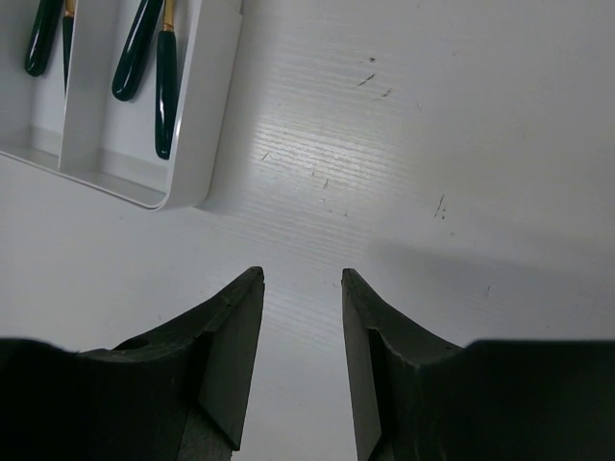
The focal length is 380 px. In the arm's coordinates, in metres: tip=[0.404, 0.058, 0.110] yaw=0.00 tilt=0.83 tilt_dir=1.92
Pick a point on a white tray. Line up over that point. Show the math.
White tray: pixel (86, 136)
Going straight down, the gripper lands at: (361, 243)
Error right in the picture ≈ -0.211 m
Error up in the picture ≈ 0.074 m
Picture right, in the arm's axes = (cos(yaw), sin(yaw)) = (cos(0.00), sin(0.00)) = (1.000, 0.000)
Picture up, in the arm's axes = (-sin(yaw), cos(yaw)) = (0.000, 1.000)
Move = error right × picture right + error up × picture up = -0.211 × (1.000, 0.000) + 0.074 × (0.000, 1.000) = (-0.211, 0.074) m
New position = tip + move = (0.404, 0.058) + (-0.211, 0.074) = (0.193, 0.132) m
Distance to move = √((-0.211)² + 0.074²) = 0.224 m
Lined up before the move (within 0.02 m)? 0.224 ≥ 0.02, so no
